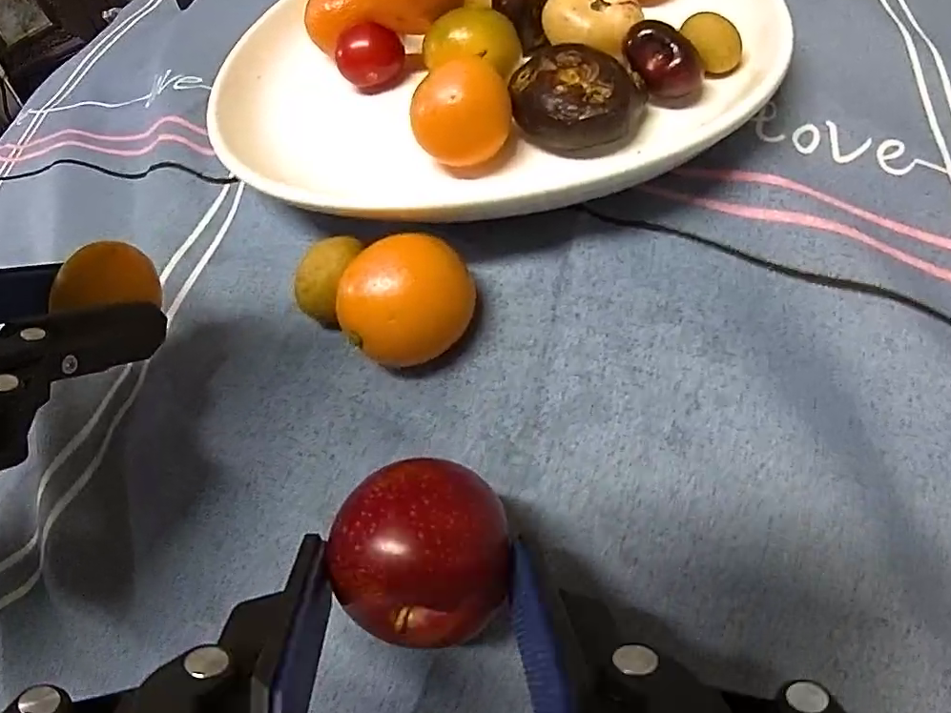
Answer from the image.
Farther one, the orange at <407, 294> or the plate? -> the plate
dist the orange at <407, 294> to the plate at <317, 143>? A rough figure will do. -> about 5 inches
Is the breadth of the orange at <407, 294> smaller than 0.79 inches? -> no
